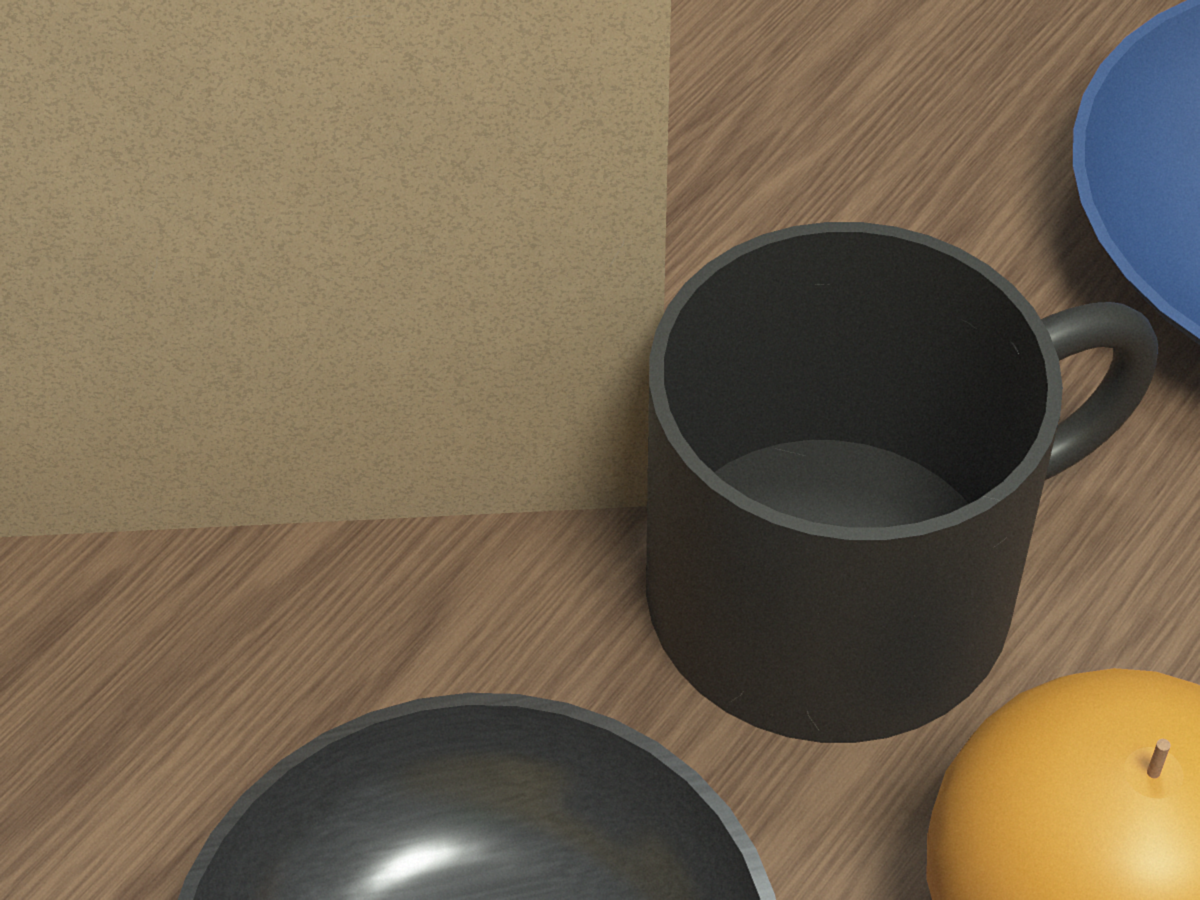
The estimated distance from the mug at (861, 435) to the surface at (1111, 552) is 2.6 inches.
From the surface at (384, 403) to the surface at (809, 453) it is 4.2 inches.
In this image, the depth of the surface at (809, 453) is roughly 22.5 inches.
In camera coordinates, the mug at (861, 435) has a depth of 22.4 inches.
Judging by eye, the surface at (1111, 552) is 21.9 inches from the camera.
